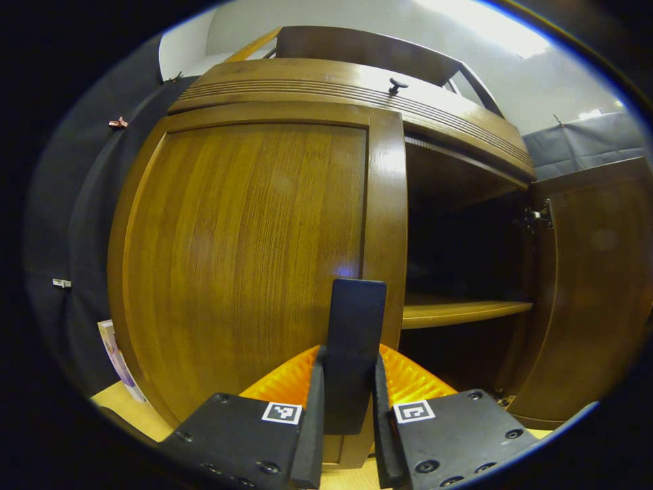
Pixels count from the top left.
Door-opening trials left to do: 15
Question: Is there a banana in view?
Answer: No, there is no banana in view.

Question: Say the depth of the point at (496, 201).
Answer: 0.320 metres

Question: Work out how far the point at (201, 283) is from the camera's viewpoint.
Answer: 0.149 metres

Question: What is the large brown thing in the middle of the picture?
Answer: a wooden cabinet

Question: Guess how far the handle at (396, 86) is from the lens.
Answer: 0.197 metres

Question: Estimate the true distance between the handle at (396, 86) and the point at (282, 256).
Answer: 0.271 metres

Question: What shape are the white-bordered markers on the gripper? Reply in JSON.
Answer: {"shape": "square"}

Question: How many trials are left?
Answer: 15 trials

